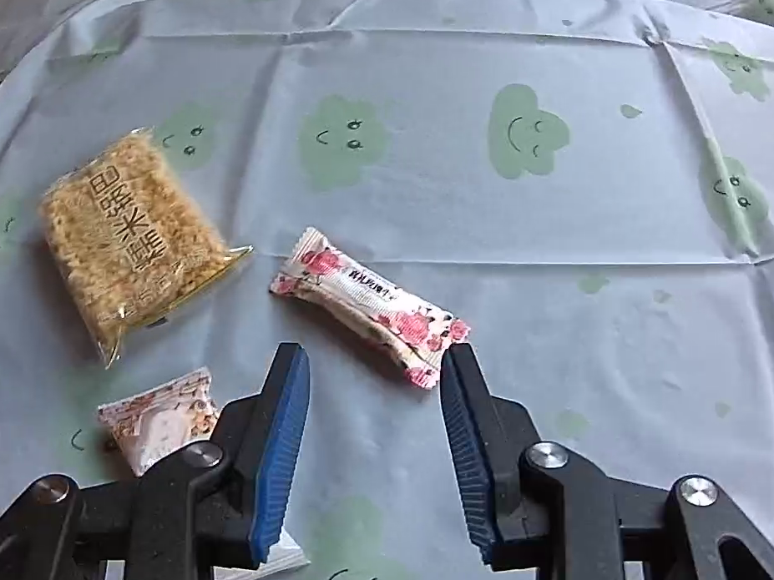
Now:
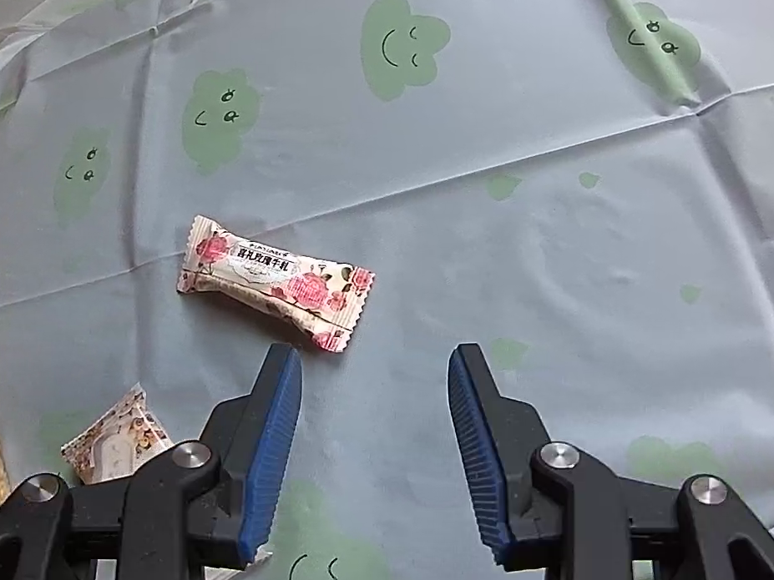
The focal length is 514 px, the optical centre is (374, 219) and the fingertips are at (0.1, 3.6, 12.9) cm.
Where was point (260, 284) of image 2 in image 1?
[368, 308]
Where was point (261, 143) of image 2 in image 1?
[381, 179]
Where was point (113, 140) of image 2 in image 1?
[223, 126]
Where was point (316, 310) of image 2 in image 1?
[415, 346]
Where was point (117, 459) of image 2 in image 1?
[167, 434]
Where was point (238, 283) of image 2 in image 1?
[345, 301]
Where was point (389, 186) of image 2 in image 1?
[495, 255]
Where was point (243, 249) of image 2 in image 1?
[355, 271]
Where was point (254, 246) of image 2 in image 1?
[366, 272]
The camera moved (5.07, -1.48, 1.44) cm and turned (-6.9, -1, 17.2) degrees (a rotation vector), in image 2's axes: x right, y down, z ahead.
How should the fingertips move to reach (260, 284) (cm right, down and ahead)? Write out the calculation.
Match in image 1: (368, 308)
Lens distortion: small
With the camera's turn undone = (368, 308) rotated by (6.9, 1, -17.2) degrees = (394, 243)
Parallax in x = 394 - 260 = 134 px
Pixels from centre = 394 - 374 = 20 px
Depth = (focal length * move right - pixels from centre * move ahead) / parallax = (514 * 5.07 - 20 * 1.44) / 134 = (2605.98 - 28.8) / 134 = 2577.18 / 134 = 19.2 cm
Right of the camera = (x - centre x) * depth / focal length = (260 - 374) * 19.2 / 514 = -4.3 cm
Down from the camera = (y - centre y) * depth / focal length = (284 - 219) * 19.2 / 514 = 2.4 cm
From the fingertips = (right, down, depth) - fingertips = (-4.3, 2.4, 19.2) - (0.1, 3.6, 12.9) = (-4.4, -1.2, 6.3) cm
Between the fingers? no
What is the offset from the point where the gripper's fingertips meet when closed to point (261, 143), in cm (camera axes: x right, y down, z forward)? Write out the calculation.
Match in image 1: (381, 179)
Lens distortion: small
With the camera's turn undone = (381, 179) rotated by (6.9, 1, -17.2) degrees = (368, 115)
Parallax in x = 368 - 261 = 107 px
Pixels from centre = 368 - 374 = -6 px
Depth = (focal length * move right - pixels from centre * move ahead) / parallax = (514 * 5.07 - (-6) * 1.44) / 107 = (2605.98 - (-8.64)) / 107 = 2614.62 / 107 = 24.4 cm
Right of the camera = (x - centre x) * depth / focal length = (261 - 374) * 24.4 / 514 = -5.4 cm
Down from the camera = (y - centre y) * depth / focal length = (143 - 219) * 24.4 / 514 = -3.6 cm
From the fingertips = (right, down, depth) - fingertips = (-5.4, -3.6, 24.4) - (0.1, 3.6, 12.9) = (-5.5, -7.2, 11.5) cm
Between the fingers? no
